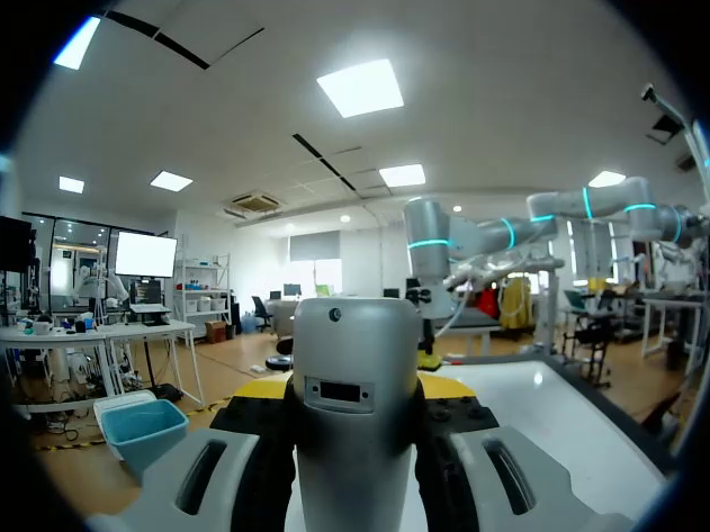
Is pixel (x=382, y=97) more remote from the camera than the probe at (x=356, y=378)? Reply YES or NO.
YES.
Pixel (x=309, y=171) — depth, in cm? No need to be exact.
310 cm.
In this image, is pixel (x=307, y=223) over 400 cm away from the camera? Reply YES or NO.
YES.
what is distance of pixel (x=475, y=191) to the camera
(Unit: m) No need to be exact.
3.54 m.
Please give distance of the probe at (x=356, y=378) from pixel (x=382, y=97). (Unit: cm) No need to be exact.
218 cm.
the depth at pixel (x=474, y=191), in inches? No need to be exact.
140 in.
